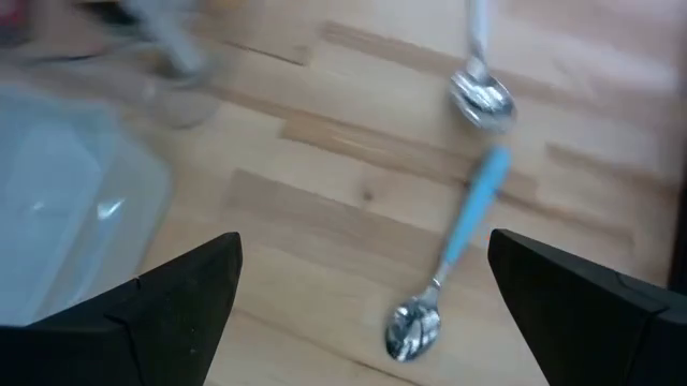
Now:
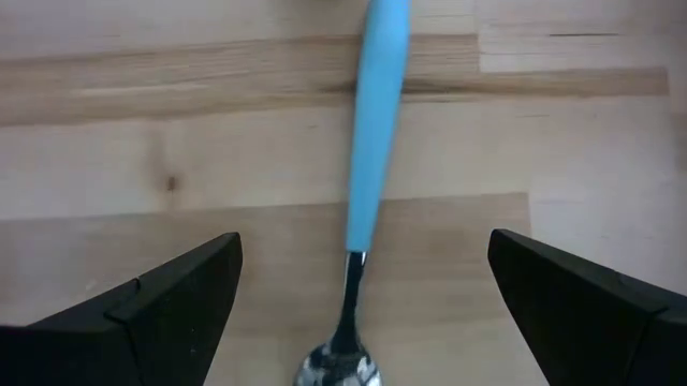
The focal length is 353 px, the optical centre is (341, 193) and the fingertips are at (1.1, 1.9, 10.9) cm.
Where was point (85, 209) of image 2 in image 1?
[322, 193]
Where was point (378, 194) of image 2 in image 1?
[467, 240]
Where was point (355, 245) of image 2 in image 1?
[449, 259]
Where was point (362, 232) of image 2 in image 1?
[453, 253]
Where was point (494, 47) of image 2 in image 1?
[545, 189]
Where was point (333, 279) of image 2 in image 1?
[428, 270]
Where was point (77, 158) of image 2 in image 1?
[327, 168]
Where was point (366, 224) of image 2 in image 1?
[456, 251]
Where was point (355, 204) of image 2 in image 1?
[454, 239]
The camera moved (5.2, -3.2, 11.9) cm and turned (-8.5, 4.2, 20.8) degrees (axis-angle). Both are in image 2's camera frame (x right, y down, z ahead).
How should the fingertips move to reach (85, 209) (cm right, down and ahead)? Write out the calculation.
Same point in image 1: (322, 193)
Lens distortion: small
Corrected for the turn = (322, 193) rotated by (8.5, -4.2, -20.8) degrees = (288, 153)
Parallax in x = 288 - 85 = 203 px
Pixels from centre = 288 - 341 = -53 px
Depth = (focal length * move right - pixels from centre * move ahead) / parallax = (353 * 5.2 - (-53) * 11.9) / 203 = (1835.6 - (-630.7)) / 203 = 2466.3 / 203 = 12.1 cm
Right of the camera ~ -8.9 cm
Down from the camera ~ 0.6 cm
From the fingertips = (right, down, depth) - fingertips = (-8.9, 0.6, 12.1) - (1.1, 1.9, 10.9) = (-10.0, -1.3, 1.2) cm
Between the fingers? no
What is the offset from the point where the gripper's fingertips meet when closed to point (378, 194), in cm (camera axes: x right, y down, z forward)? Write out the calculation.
Same point in image 1: (467, 240)
Lens distortion: small
Corrected for the turn = (467, 240) rotated by (8.5, -4.2, -20.8) degrees = (438, 146)
Parallax in x = 438 - 378 = 60 px
Pixels from centre = 438 - 341 = 97 px
Depth = (focal length * move right - pixels from centre * move ahead) / parallax = (353 * 5.2 - 97 * 11.9) / 60 = (1835.6 - 1154.3) / 60 = 681.3 / 60 = 11.4 cm
Right of the camera = (x - centre x) * depth / focal length = (378 - 341) * 11.4 / 353 = 1.2 cm
Down from the camera = (y - centre y) * depth / focal length = (194 - 193) * 11.4 / 353 = 0.0 cm
From the fingertips = (right, down, depth) - fingertips = (1.2, 0.0, 11.4) - (1.1, 1.9, 10.9) = (0.1, -1.9, 0.5) cm
Between the fingers? maybe
